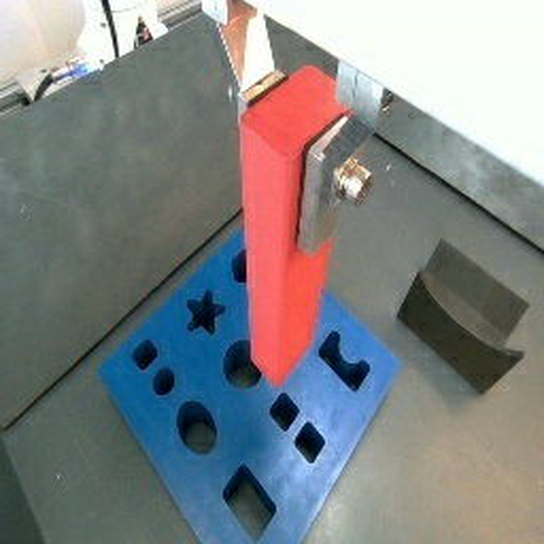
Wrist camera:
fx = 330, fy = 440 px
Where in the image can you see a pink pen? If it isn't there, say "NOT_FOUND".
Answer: NOT_FOUND
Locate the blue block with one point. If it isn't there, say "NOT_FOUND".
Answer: (251,404)
